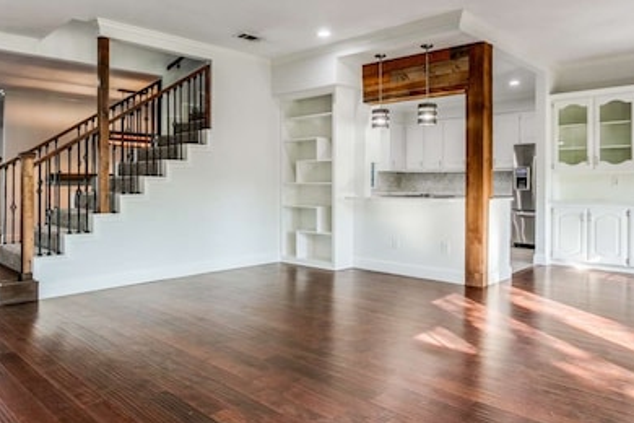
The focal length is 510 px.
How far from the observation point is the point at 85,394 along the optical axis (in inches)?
112

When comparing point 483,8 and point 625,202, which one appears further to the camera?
point 625,202

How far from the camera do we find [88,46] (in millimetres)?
6389

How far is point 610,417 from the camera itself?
8.54ft

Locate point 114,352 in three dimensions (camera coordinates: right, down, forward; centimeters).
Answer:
(-138, 95, 354)

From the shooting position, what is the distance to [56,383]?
2.99 m

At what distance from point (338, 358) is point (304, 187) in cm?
412

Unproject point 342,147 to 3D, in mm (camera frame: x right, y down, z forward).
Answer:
(327, -847, 6602)

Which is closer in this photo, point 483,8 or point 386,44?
point 483,8

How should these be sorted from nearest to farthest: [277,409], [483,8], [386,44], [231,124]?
[277,409]
[483,8]
[386,44]
[231,124]

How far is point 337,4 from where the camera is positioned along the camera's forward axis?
4.63 meters

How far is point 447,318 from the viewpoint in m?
4.38

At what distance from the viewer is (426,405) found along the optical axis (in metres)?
2.72

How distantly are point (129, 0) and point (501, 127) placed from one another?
22.7ft

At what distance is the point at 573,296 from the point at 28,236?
17.6 feet

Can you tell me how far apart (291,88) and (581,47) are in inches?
145

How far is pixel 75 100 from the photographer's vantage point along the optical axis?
936 centimetres

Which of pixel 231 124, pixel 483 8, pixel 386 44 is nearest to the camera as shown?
pixel 483 8

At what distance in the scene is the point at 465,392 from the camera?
2.88 meters

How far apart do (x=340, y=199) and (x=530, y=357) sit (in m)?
3.59

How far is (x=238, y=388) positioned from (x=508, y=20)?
14.2 ft

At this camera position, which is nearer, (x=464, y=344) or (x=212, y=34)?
(x=464, y=344)

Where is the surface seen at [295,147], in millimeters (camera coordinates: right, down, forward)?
(-318, -939, 7322)
